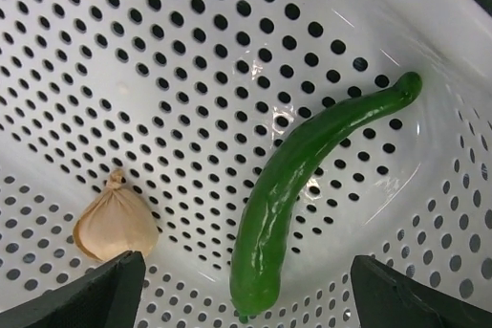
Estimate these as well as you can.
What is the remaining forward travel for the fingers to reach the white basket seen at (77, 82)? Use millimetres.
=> 100 mm
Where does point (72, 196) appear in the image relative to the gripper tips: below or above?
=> above
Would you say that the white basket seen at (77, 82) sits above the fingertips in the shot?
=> yes
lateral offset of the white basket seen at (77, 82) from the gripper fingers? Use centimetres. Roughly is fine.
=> left: 9 cm
